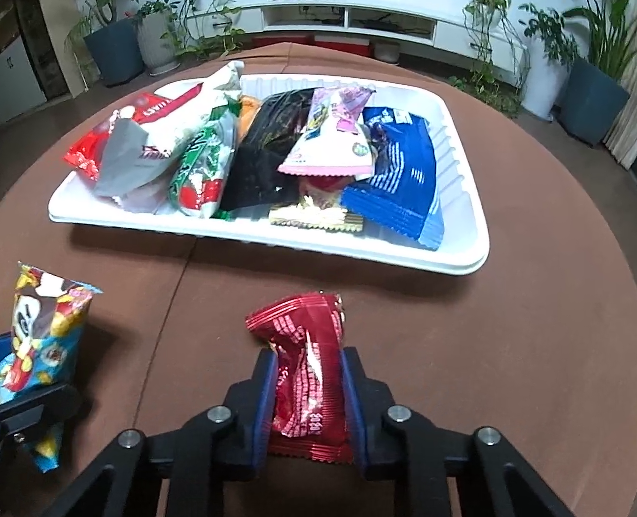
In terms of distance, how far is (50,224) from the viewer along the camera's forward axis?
18.4 cm

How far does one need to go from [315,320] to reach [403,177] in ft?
0.293

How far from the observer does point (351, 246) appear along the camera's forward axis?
127 millimetres

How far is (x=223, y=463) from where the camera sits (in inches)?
2.20

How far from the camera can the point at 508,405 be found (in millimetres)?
114

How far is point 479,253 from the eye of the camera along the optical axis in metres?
0.122

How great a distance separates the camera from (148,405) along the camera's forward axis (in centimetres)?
11.3

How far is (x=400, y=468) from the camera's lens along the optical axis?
0.057 m

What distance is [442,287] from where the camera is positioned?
0.497 feet

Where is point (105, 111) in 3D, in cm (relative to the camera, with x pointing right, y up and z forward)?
(-25.7, 18.8, 27.1)

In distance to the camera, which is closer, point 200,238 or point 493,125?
point 200,238

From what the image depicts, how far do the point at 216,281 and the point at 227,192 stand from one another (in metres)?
0.050

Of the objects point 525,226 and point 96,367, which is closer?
point 96,367

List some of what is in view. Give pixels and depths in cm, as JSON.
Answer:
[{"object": "red foil snack packet", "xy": [306, 369], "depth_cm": 10.6}, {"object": "blue pack", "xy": [397, 187], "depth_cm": 15.0}, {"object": "white tray", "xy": [469, 216], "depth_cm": 13.8}]

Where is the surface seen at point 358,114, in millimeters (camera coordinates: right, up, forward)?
(27, 95, 182)

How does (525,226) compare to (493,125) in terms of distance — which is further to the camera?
(493,125)

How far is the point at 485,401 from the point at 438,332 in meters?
0.043

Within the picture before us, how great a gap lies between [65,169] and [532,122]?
75.83 inches
